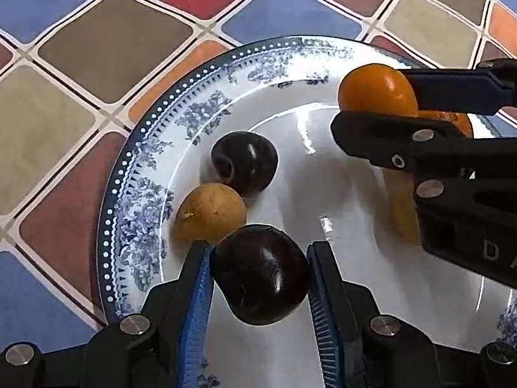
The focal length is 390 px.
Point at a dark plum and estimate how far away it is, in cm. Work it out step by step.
Pixel: (260, 275)
Opposite edges: (223, 294), (302, 250)
Size in pixels = sqrt((302 - 223)^2 + (294 - 250)^2) = 90 px
Actual size ≈ 2.6 cm
Distance = focal length * actual size / size in pixels = 390 * 2.6 / 90 = 11.3 cm
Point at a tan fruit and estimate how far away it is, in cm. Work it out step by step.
Pixel: (211, 214)
Opposite edges: (172, 237), (238, 194)
Size in pixels = sqrt((238 - 172)^2 + (237 - 194)^2) = 79 px
Actual size ≈ 3.0 cm
Distance = focal length * actual size / size in pixels = 390 * 3.0 / 79 = 14.8 cm
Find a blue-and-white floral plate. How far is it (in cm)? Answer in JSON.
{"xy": [136, 230], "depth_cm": 14.5}
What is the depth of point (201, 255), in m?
0.108
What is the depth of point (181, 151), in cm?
16.6
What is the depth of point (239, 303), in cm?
10.5
